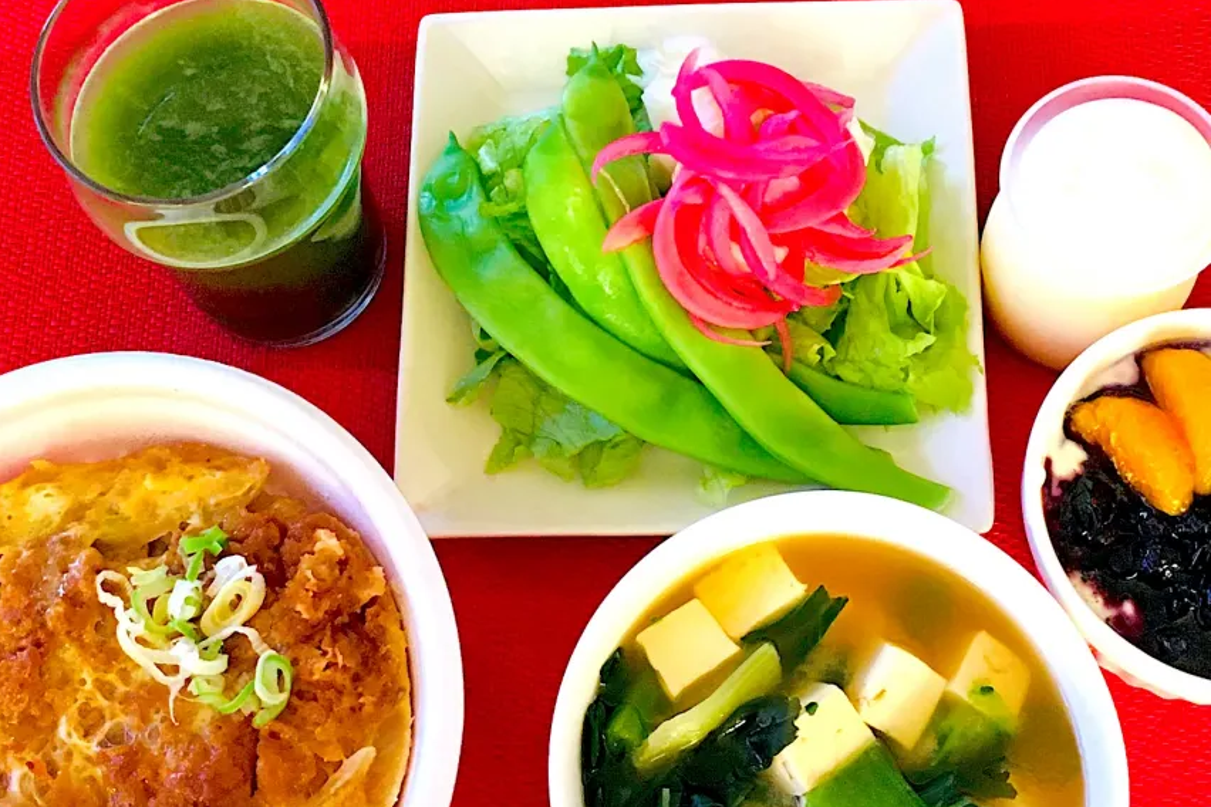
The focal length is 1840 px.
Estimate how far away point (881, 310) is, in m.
0.448
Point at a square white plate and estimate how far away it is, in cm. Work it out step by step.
Position in the image: (529, 80)
Endpoints: (397, 438), (964, 33)
Span in the image = √((964 − 397)² + (438 − 33)²) = 697 px
Physical span ≈ 17.5 cm
Depth = focal length × physical span ÷ span in the image = 1840 × 17.5 ÷ 697 = 46.2 cm
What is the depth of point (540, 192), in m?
0.450
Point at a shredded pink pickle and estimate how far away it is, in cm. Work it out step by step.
Position in the image: (754, 198)
Endpoints: (739, 61), (785, 365)
Span in the image = √((785 − 739)² + (365 − 61)²) = 307 px
Physical span ≈ 7.3 cm
Depth = focal length × physical span ÷ span in the image = 1840 × 7.3 ÷ 307 = 43.8 cm
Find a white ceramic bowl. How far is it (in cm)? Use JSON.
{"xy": [1026, 624], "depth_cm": 40.1}
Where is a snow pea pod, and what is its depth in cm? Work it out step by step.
Position in the image: (721, 360)
Endpoints: (563, 100), (934, 509)
Span in the image = √((934 − 563)² + (509 − 100)²) = 552 px
Physical span ≈ 13.1 cm
Depth = focal length × physical span ÷ span in the image = 1840 × 13.1 ÷ 552 = 43.7 cm
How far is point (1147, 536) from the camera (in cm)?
41.8
